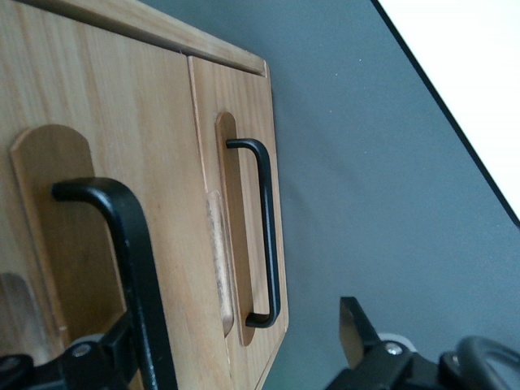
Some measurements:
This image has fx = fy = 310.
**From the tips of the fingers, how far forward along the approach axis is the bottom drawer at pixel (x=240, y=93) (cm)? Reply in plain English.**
Approx. 14.6 centimeters.

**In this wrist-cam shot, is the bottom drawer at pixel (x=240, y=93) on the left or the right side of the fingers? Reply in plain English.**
Pretty sure it's left.

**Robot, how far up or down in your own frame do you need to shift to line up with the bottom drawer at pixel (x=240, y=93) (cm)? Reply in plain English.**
Estimate: 12.8 centimeters up.

